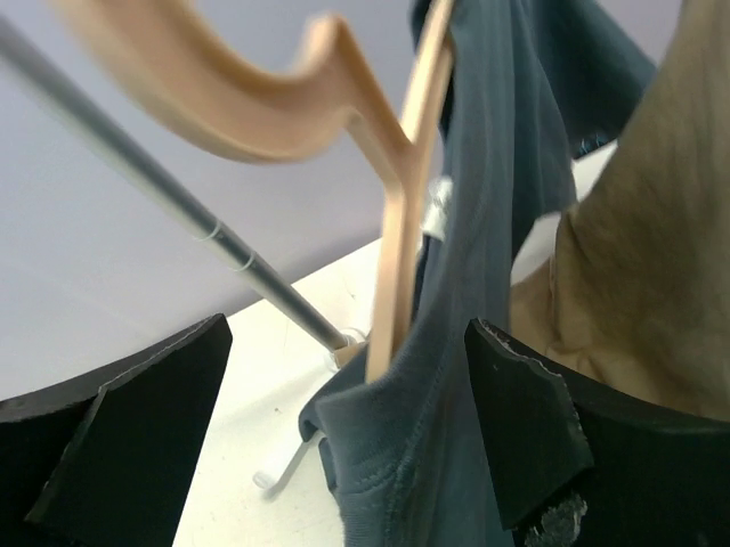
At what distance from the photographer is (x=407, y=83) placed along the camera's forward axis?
474 millimetres

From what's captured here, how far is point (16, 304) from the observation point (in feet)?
1.752

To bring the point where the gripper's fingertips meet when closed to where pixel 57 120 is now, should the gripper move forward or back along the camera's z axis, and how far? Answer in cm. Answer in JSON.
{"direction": "forward", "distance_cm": 6.3}

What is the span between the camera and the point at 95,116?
0.219 meters

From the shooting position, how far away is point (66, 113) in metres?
0.210

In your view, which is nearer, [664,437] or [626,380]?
[664,437]

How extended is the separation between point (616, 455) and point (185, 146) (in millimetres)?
478

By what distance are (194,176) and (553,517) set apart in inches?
18.98

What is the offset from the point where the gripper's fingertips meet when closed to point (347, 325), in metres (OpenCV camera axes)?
(-0.017, 0.041, 0.427)

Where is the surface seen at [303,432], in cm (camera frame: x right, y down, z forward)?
(-7.1, 17.5, 51.1)

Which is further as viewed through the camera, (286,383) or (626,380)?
(286,383)

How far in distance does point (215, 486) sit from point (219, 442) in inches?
2.03

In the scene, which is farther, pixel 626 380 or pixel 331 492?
pixel 331 492

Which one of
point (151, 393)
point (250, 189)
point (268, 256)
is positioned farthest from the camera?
point (268, 256)

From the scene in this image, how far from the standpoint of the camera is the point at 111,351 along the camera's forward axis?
0.658 meters

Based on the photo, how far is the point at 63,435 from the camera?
0.227ft

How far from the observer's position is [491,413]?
4.96 inches

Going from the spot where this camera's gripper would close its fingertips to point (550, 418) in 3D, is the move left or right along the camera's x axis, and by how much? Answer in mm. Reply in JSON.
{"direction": "right", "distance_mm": 43}

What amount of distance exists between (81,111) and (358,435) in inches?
8.10

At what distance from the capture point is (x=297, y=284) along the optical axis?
0.648 metres

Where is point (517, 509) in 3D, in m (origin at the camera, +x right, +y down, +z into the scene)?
(0.036, 0.054, 0.105)

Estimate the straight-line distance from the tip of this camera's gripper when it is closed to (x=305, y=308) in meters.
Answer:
0.280

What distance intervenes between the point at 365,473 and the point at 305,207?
478 millimetres

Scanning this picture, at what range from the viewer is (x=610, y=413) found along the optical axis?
0.246 feet

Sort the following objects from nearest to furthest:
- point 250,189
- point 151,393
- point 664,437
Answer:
point 664,437 → point 151,393 → point 250,189

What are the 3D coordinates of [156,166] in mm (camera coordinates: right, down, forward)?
(-120, -65, 255)

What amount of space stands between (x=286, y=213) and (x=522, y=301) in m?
0.303
